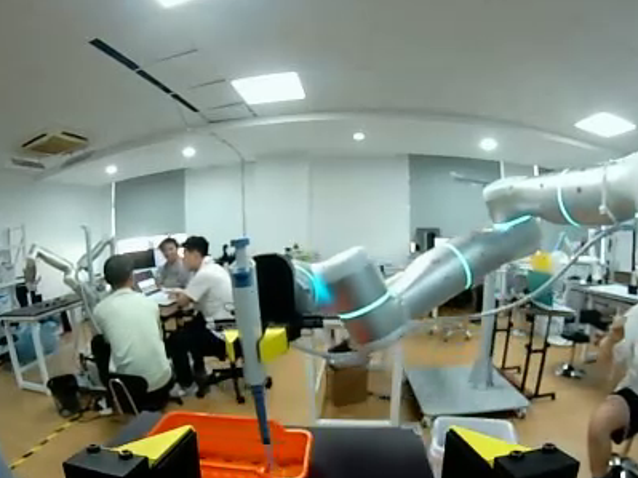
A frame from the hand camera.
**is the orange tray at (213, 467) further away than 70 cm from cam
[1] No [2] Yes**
[1]

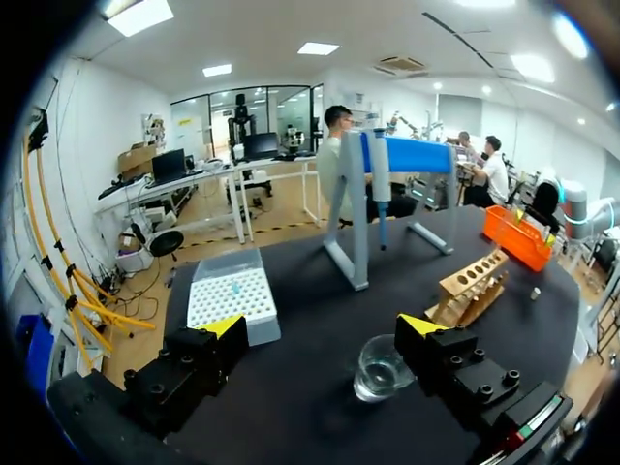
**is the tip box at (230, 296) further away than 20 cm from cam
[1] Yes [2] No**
[1]

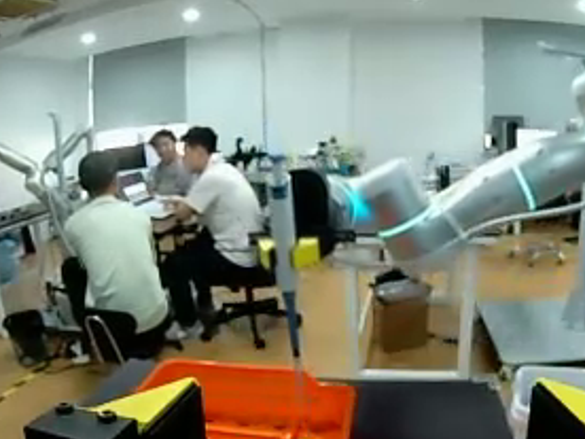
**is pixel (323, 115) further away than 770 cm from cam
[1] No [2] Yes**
[1]

